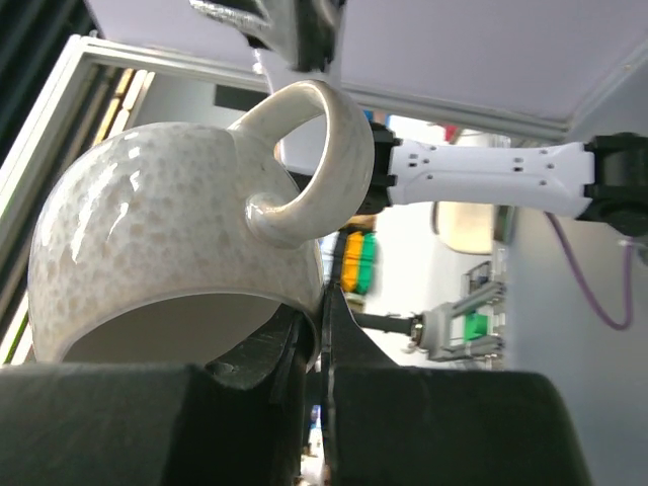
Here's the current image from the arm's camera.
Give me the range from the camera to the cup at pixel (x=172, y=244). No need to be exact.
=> 0.10 m
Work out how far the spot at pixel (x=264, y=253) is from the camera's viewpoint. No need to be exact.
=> 0.11 m
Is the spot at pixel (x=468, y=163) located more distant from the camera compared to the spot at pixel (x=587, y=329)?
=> no
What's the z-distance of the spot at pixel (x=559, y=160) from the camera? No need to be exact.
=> 0.39 m
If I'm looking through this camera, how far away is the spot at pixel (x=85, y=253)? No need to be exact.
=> 0.10 m
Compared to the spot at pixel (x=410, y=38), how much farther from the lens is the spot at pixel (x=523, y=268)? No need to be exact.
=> 0.16 m
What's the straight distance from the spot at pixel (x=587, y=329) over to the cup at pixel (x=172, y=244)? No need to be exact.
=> 0.63 m
